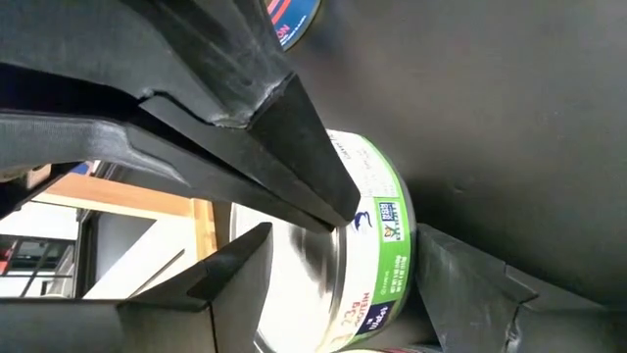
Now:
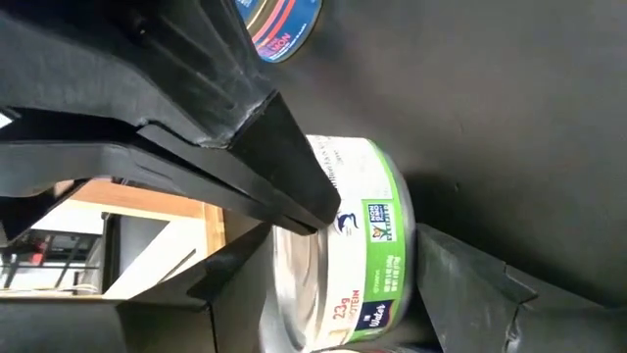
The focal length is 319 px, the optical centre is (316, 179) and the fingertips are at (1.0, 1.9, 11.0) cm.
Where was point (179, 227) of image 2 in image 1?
[167, 227]
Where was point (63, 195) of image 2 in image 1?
[37, 188]
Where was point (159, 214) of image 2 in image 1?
[144, 211]
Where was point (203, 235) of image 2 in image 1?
[192, 235]
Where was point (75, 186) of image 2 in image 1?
[52, 178]
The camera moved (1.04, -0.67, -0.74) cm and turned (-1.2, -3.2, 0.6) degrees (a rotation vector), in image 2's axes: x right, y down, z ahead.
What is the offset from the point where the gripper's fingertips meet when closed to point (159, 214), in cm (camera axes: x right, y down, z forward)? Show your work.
Match in image 1: (144, 211)
Lens distortion: small
Corrected for the turn = (144, 211) rotated by (1.2, 3.2, -0.6) degrees = (167, 205)
Disparity in y = 205 − 214 = -9 px, too small to triangulate
Depth by eye ≈ 23.3 cm
Right of the camera = (x − centre x) × depth ÷ focal length = (159 − 316) × 23.3 ÷ 319 = -11.5 cm
Down from the camera = (y − centre y) × depth ÷ focal length = (214 − 179) × 23.3 ÷ 319 = 2.6 cm
From the fingertips = (right, down, depth) − fingertips = (-11.5, 2.6, 23.3) − (1.0, 1.9, 11.0) = (-12.5, 0.7, 12.3) cm
If I closed now, would that point be between the fingertips? no
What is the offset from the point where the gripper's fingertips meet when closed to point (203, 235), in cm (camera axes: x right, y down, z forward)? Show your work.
Match in image 1: (192, 235)
Lens distortion: small
Corrected for the turn = (192, 235) rotated by (1.2, 3.2, -0.6) degrees = (213, 228)
Disparity in x = 213 − 203 = 10 px
Pixels from centre = 213 − 316 = -103 px
Depth = (focal length × move right − pixels from centre × move ahead) ÷ disparity = (319 × 1.04 − (-103) × (-0.74)) ÷ 10 = (331.76 − 76.22) ÷ 10 = 255.54 ÷ 10 = 25.6 cm
Right of the camera = (x − centre x) × depth ÷ focal length = (203 − 316) × 25.6 ÷ 319 = -9.1 cm
Down from the camera = (y − centre y) × depth ÷ focal length = (235 − 179) × 25.6 ÷ 319 = 4.5 cm
From the fingertips = (right, down, depth) − fingertips = (-9.1, 4.5, 25.6) − (1.0, 1.9, 11.0) = (-10.1, 2.6, 14.6) cm
If I closed now, would that point be between the fingertips? no
